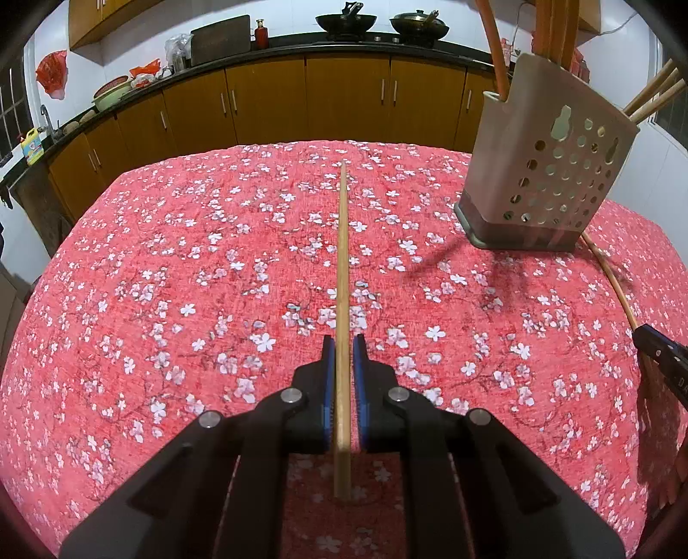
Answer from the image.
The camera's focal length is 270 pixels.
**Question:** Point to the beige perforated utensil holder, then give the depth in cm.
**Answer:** x=546, y=171, 12.1 cm

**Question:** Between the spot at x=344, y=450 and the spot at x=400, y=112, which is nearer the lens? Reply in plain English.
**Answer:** That would be the spot at x=344, y=450.

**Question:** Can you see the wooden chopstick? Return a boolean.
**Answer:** true

